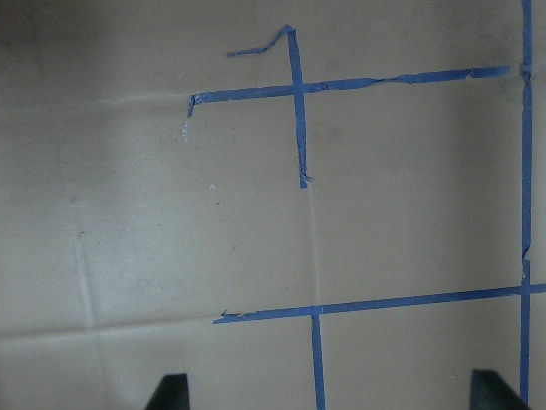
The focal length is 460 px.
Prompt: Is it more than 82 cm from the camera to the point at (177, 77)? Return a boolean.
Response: False

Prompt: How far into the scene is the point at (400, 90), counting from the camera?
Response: About 47.1 cm

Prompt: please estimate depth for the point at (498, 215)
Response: About 49.1 cm

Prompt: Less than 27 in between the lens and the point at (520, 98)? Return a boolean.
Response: True

